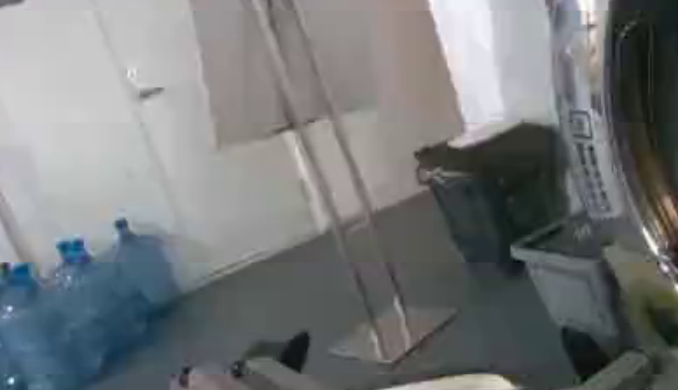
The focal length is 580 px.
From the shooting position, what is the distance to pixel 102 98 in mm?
2655

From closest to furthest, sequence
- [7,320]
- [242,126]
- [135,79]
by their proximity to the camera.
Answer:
1. [242,126]
2. [7,320]
3. [135,79]

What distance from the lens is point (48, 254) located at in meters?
2.538

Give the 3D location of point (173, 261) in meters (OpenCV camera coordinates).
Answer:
(-0.723, 0.297, 2.686)

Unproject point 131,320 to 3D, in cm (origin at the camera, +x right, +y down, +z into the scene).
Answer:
(-77.4, 47.7, 229.7)

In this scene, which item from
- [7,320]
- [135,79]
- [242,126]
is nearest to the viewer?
[242,126]

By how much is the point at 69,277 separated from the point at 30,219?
503mm

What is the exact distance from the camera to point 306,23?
143.1cm

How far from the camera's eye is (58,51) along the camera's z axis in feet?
8.597

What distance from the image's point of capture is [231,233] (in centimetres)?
277.6

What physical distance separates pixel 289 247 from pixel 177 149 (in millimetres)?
685

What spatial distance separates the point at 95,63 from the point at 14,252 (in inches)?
33.68

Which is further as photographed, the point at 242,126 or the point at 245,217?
the point at 245,217

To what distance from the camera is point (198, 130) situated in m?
2.766

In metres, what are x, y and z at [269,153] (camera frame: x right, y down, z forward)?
(-0.320, -0.201, 2.855)

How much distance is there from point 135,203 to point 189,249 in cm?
30.3

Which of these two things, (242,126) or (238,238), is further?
(238,238)

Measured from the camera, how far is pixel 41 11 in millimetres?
2612

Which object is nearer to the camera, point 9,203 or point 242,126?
point 242,126

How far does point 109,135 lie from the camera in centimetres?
265.2

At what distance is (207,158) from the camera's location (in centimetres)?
276.9

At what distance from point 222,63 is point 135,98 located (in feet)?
5.011

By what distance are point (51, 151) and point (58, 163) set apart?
57 millimetres
